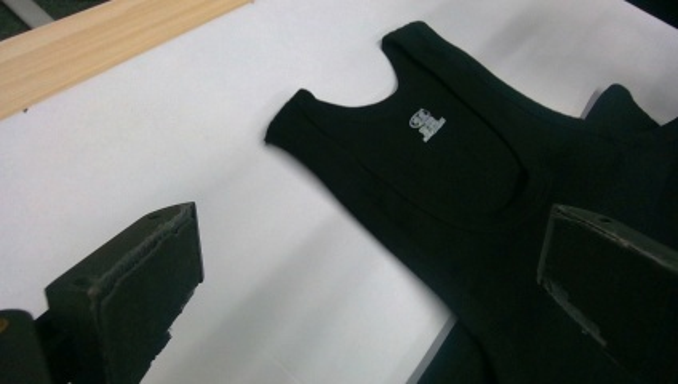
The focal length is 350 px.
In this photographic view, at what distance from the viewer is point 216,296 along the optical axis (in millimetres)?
195

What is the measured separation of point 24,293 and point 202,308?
0.090 meters

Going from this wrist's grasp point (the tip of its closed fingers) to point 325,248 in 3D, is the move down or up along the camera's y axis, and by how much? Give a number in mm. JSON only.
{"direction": "down", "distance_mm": 28}

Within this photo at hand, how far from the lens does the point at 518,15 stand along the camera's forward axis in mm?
389

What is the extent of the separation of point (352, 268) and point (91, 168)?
0.176 meters

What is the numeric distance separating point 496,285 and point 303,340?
12.8 centimetres

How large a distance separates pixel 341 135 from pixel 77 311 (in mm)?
219

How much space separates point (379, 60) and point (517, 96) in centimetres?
13.0

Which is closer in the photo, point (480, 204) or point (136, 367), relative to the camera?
point (136, 367)

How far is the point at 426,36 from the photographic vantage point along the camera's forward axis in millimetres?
331

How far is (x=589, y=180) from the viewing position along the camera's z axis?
0.919 feet

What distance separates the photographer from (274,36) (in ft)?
0.996

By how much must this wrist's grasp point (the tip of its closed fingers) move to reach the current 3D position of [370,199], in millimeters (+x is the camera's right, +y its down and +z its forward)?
(12, -3, 125)

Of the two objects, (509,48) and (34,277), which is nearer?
(34,277)

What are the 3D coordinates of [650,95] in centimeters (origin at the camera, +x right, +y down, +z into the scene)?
(32.4, -10.1, 35.9)

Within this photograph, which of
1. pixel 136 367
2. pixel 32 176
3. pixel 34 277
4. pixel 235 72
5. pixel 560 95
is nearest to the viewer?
pixel 136 367

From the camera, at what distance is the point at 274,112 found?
0.263 m

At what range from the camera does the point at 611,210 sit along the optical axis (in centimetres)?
26.1

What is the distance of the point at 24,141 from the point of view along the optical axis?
21.9cm

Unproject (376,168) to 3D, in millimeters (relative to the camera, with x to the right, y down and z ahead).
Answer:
(27, -17, 252)

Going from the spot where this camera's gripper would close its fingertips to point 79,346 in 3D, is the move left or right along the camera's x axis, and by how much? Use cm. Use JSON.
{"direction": "left", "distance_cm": 5.2}

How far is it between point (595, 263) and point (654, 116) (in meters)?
0.386

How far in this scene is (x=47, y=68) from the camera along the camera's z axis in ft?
0.896

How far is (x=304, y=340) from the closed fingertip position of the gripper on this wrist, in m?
0.113

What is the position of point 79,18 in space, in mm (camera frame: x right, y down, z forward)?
(-229, -153, 303)

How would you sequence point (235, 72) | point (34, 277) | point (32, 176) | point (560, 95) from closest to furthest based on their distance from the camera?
point (34, 277), point (32, 176), point (235, 72), point (560, 95)
